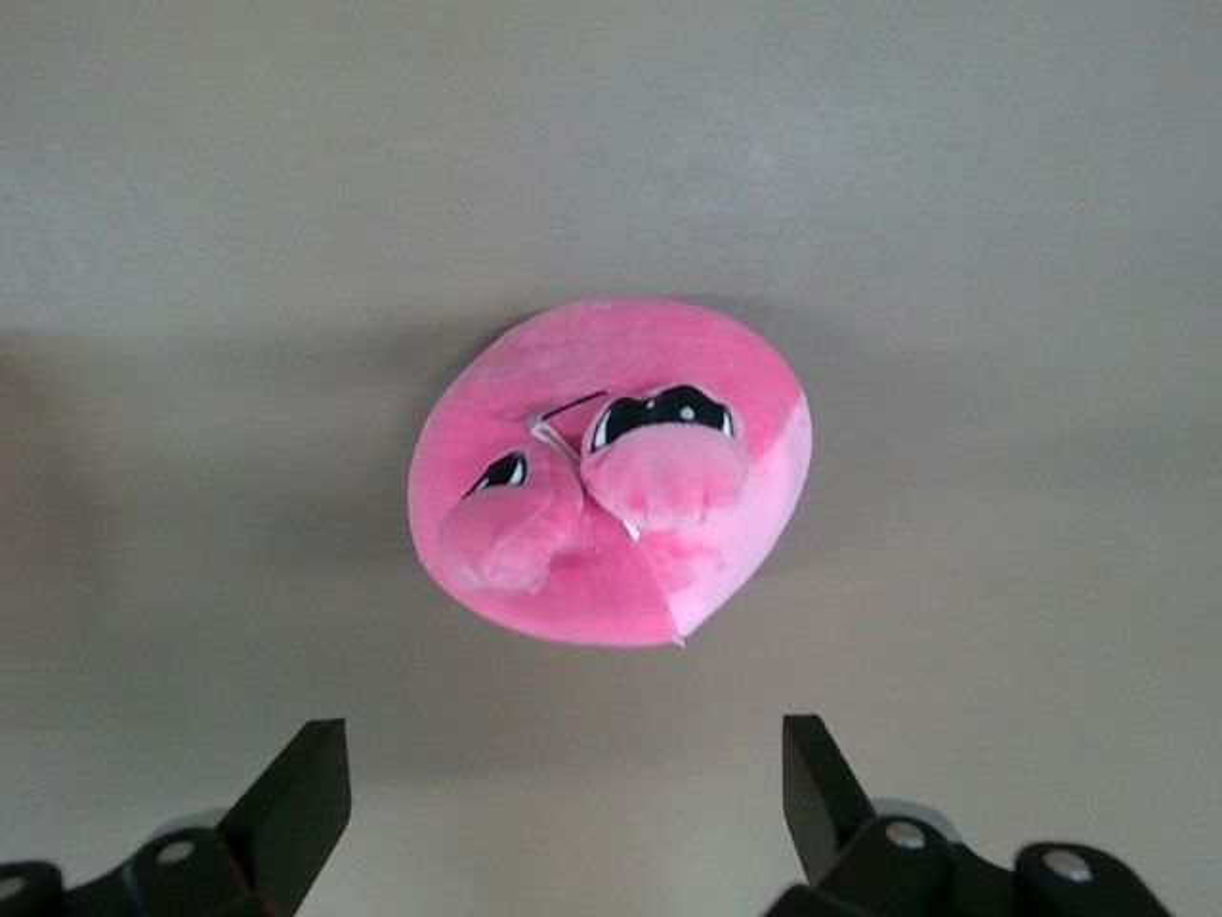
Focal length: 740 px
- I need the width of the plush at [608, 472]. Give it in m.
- 0.153 meters
